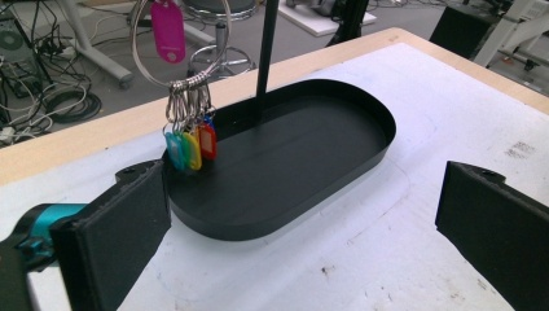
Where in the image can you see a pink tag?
(168,29)

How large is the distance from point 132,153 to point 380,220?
27.8 centimetres

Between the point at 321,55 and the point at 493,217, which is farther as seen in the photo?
the point at 321,55

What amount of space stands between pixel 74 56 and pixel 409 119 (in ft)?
5.881

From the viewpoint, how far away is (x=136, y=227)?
73mm

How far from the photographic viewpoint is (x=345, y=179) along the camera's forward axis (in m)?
0.296

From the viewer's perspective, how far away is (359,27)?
4.598 ft

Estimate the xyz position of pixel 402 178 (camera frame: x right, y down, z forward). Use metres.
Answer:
(0.151, 0.027, 0.333)

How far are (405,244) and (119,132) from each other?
0.357 metres

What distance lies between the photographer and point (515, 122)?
1.434ft

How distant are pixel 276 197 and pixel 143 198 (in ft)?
0.730

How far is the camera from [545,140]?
0.414 m

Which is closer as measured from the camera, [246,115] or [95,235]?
[95,235]

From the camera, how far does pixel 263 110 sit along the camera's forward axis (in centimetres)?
38.2

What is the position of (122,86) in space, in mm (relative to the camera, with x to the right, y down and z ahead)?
(-775, -353, 1422)

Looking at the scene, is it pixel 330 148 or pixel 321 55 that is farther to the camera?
pixel 321 55

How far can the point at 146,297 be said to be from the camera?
0.219m

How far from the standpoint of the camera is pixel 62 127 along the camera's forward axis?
118.9 cm
